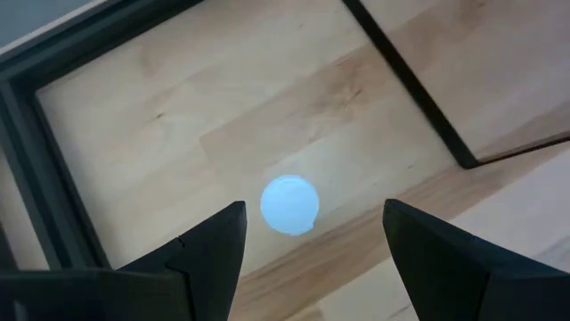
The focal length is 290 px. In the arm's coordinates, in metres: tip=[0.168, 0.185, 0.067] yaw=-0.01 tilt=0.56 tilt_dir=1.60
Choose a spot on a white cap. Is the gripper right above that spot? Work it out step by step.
White cap: at (289, 204)
Where the gripper would land: (312, 215)
Error right in the image ≈ -0.009 m
Error up in the image ≈ 0.005 m
Image right, in the arm's axes = (cos(yaw), sin(yaw)) = (cos(-0.01), sin(-0.01)) = (1.000, -0.010)
Image up, in the arm's axes = (-sin(yaw), cos(yaw)) = (0.010, 1.000)
Move = error right * image right + error up * image up = -0.009 * (1.000, -0.010) + 0.005 * (0.010, 1.000) = (-0.009, 0.005) m
Goal = tip + move = (0.168, 0.185) + (-0.009, 0.005) = (0.159, 0.190) m
Length of the move = sqrt((-0.009)^2 + 0.005^2) = 0.010 m
Lined up (within 0.02 m)? 0.010 < 0.02, so yes
